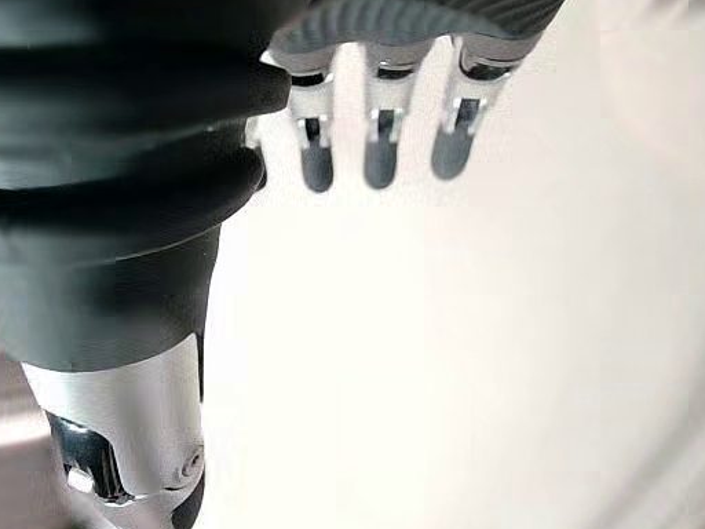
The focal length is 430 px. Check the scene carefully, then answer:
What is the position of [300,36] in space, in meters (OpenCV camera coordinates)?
(-0.011, -0.046, 0.092)

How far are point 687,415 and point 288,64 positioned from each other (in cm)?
32.9

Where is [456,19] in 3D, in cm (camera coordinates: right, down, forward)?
(2.0, -4.7, 9.1)

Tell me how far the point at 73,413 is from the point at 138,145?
0.04m

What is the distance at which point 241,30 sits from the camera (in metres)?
0.05

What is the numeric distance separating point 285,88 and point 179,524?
3.61 inches

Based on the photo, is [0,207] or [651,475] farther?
[651,475]

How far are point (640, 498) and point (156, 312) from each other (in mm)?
374

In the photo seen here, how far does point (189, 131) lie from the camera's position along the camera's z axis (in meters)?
0.05

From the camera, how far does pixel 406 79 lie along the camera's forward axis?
13.8 centimetres

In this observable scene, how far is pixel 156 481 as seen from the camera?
0.08 meters

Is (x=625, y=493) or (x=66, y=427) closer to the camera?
(x=66, y=427)

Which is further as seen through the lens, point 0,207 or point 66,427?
point 66,427

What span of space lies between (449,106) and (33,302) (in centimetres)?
14.3

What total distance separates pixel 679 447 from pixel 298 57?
352mm

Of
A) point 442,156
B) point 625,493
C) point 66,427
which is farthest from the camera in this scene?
point 625,493

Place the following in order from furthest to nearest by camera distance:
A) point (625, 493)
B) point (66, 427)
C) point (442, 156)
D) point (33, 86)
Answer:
point (625, 493)
point (442, 156)
point (66, 427)
point (33, 86)

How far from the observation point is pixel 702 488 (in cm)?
36.4

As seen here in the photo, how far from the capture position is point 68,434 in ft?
0.21

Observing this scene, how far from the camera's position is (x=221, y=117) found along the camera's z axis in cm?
5.3

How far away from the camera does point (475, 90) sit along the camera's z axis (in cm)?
14.5

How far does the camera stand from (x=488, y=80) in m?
0.14

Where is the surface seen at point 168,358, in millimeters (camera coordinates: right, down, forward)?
(-29, 15, 66)
